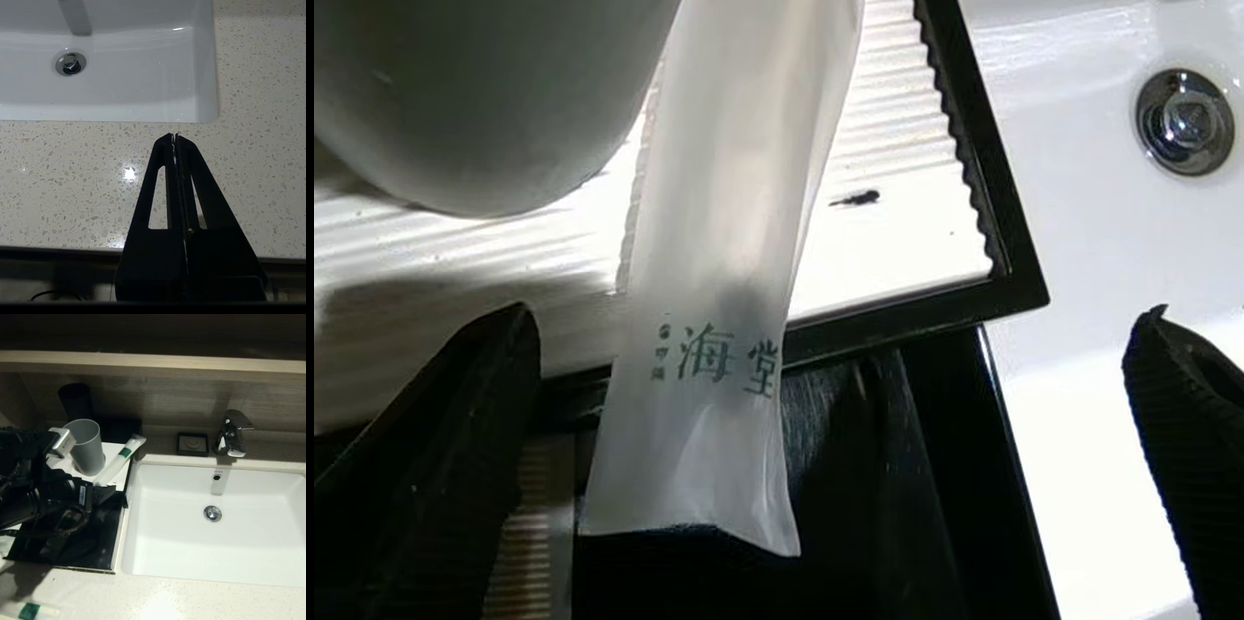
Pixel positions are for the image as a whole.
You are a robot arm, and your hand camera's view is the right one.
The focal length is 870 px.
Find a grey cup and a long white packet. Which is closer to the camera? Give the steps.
Grey cup: pixel (413, 36), depth ≈ 8.3 cm
Long white packet: pixel (722, 288), depth ≈ 14.0 cm
Comparison: 8.3 < 14.0
Closer to the camera: grey cup
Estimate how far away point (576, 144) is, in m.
0.128
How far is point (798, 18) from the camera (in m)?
0.160
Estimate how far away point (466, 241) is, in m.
0.148
